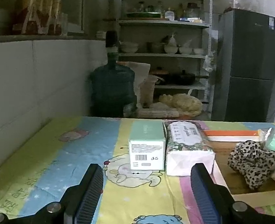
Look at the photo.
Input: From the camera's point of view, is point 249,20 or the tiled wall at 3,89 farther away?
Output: Point 249,20.
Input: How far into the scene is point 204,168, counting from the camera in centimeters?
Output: 11.2 cm.
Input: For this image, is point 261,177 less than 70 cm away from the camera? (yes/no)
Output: Yes.
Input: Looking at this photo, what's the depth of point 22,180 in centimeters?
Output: 32.3 cm.
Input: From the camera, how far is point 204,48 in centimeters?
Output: 212.9 cm.
